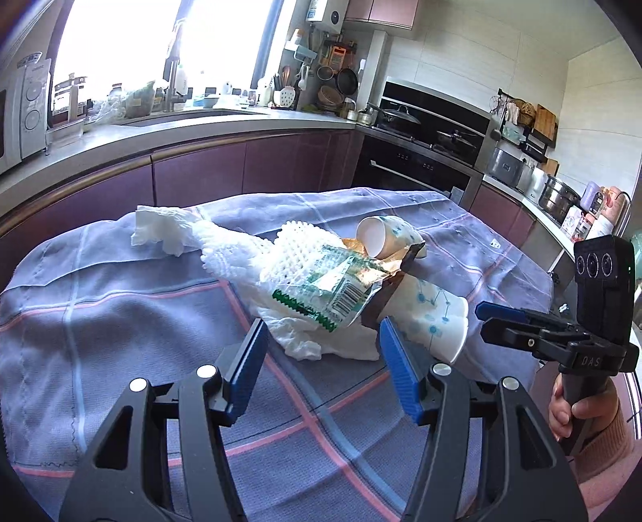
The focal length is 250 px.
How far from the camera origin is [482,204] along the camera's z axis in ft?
4.38

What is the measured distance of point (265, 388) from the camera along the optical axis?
15.0 centimetres

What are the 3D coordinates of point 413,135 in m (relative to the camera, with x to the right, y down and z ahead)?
(0.633, -0.875, 1.508)

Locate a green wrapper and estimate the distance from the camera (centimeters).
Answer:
[333,293], 15.3 centimeters

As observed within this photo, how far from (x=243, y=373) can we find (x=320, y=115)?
1978mm

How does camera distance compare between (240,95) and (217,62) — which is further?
(240,95)

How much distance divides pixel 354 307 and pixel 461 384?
0.316ft

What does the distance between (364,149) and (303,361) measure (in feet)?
5.30

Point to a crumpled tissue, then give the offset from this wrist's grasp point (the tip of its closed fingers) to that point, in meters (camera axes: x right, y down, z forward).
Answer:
(161, 231), offset (-0.161, -0.062, 0.074)

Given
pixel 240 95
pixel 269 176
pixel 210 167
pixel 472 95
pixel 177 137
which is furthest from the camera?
pixel 472 95

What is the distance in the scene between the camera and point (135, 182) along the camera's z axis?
0.41 m

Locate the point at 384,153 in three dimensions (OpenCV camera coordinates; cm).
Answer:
(40.1, -70.2, 150.8)

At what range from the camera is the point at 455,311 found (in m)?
0.20

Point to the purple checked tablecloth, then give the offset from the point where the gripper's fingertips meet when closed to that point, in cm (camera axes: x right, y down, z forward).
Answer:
(120, 321), offset (-16.4, 1.6, 1.3)

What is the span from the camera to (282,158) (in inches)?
37.07

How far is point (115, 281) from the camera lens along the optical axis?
6.82 inches

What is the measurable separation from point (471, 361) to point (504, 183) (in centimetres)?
160.1

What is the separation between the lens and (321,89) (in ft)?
5.66

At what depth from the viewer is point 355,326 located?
0.19 meters

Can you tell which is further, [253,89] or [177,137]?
[253,89]

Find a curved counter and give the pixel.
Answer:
[201,133]
